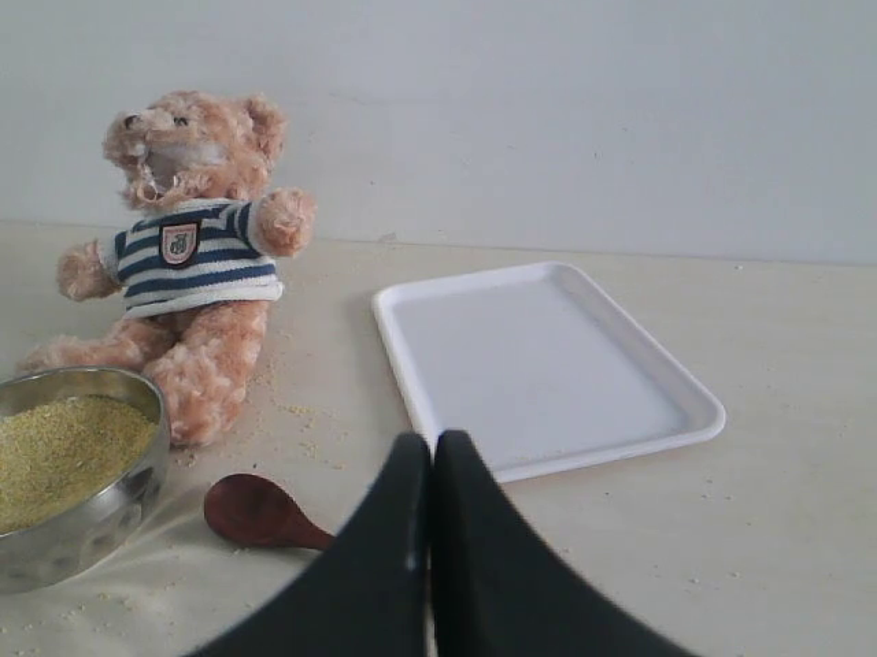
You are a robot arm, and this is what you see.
sideways alignment to the spoon @ x=251, y=512: Left: 0.099 m.
sideways and up-down end effector shift to the steel bowl @ x=52, y=550: Left: 0.173 m / down: 0.145 m.
fingers to the steel bowl @ x=52, y=550 forward along the tool axis: 0.153 m.
tool-frame up/down offset to the spoon @ x=251, y=512: Down: 0.169 m.
